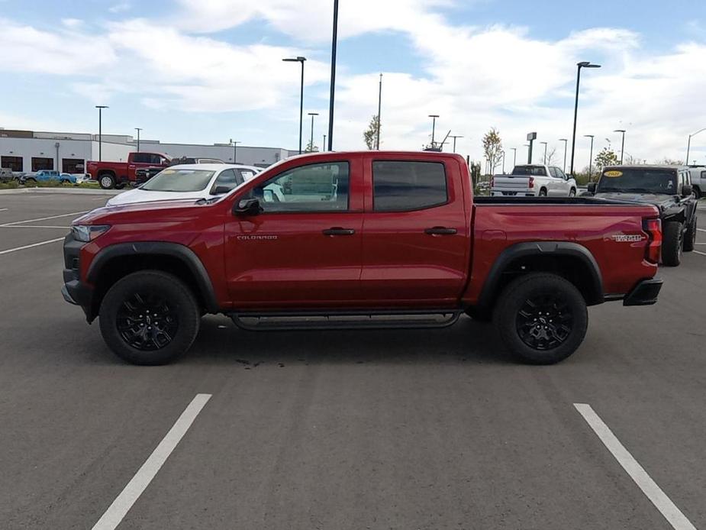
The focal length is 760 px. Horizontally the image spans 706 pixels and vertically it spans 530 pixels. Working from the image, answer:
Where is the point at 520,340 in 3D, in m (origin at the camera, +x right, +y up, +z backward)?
(1.49, -0.67, -6.77)

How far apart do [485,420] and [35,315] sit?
18.9 feet

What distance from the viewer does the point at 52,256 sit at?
14.0 meters

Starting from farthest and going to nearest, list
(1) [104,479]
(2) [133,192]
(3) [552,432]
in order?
(2) [133,192]
(3) [552,432]
(1) [104,479]

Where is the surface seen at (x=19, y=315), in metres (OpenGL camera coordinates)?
(-3.84, -0.58, -8.73)

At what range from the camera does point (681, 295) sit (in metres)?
10.8

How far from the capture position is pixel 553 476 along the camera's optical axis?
4367 mm

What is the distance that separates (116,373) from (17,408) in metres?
1.02

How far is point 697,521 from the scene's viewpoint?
12.7ft

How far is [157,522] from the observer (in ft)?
12.3

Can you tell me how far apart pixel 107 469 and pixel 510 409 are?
283 cm

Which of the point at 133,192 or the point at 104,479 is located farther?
the point at 133,192

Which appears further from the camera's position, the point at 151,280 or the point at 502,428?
the point at 151,280

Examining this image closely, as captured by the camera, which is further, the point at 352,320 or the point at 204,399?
the point at 352,320

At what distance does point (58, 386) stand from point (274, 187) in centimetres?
241

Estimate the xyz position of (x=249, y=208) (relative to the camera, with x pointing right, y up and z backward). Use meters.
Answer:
(-0.87, 0.47, -6.43)

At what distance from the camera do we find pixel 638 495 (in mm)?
4129

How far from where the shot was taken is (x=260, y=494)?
160 inches

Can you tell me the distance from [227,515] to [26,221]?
65.3ft

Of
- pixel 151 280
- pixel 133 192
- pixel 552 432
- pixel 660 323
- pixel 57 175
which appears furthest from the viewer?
pixel 57 175

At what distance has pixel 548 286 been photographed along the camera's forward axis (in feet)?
22.0

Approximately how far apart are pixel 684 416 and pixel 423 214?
2.62 m

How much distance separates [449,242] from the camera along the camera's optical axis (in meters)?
6.62
